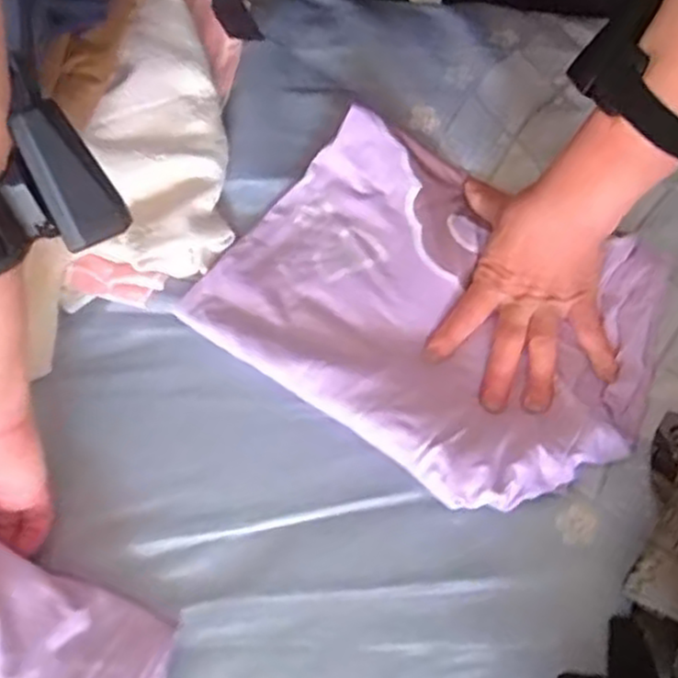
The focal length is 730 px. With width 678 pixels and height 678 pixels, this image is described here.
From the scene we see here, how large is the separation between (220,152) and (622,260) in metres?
0.299

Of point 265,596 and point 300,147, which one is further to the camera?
point 300,147

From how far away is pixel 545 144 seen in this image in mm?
556

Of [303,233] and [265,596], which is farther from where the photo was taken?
[303,233]

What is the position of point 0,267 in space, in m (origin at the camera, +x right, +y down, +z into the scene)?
(-0.156, -0.033, 0.337)

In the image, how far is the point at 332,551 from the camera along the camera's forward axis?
0.456 meters

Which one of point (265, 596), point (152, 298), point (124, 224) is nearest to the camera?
point (124, 224)

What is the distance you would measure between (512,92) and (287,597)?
1.375 ft

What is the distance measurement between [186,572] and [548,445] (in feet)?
0.773

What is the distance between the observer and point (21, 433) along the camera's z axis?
395mm

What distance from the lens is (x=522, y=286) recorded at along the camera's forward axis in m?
0.501

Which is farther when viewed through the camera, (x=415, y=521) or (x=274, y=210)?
(x=274, y=210)

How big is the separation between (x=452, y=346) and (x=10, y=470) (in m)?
0.283

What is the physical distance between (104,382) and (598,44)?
1.253ft

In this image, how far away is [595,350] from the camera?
0.492 meters

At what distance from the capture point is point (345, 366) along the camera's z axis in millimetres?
471

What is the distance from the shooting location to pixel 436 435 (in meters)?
0.447

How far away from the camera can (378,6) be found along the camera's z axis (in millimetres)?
647

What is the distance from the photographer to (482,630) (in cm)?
42.8

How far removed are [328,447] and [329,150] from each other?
220 millimetres

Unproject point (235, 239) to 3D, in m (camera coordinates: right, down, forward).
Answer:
(-0.074, -0.072, 0.523)

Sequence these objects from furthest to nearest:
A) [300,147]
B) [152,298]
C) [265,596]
[300,147] > [152,298] > [265,596]

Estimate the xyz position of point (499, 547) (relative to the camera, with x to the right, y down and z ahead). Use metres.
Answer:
(0.100, 0.129, 0.452)
